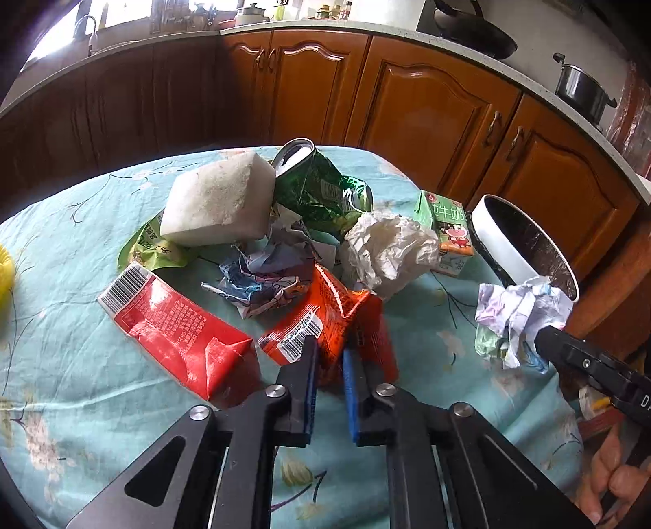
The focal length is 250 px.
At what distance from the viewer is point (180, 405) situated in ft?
0.367

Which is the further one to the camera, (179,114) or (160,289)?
(179,114)

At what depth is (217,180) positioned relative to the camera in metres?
0.137

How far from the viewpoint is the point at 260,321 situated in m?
0.158

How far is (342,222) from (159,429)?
0.564 ft

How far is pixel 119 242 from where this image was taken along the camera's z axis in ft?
0.580

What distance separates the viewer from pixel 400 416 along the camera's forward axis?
2.51 inches

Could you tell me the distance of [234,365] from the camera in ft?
0.312

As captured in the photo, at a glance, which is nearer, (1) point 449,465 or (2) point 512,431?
(1) point 449,465

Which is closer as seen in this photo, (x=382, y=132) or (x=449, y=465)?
(x=449, y=465)

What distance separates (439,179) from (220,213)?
0.607 m

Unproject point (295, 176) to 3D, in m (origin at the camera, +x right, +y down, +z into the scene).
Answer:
(-0.020, -0.053, 0.151)

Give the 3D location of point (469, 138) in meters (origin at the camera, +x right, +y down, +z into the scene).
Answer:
(0.339, -0.297, 0.490)

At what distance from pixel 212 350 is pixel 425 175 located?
658 mm

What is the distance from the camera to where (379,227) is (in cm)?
14.0

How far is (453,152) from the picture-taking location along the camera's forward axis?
0.534 meters

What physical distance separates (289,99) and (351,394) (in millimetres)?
936
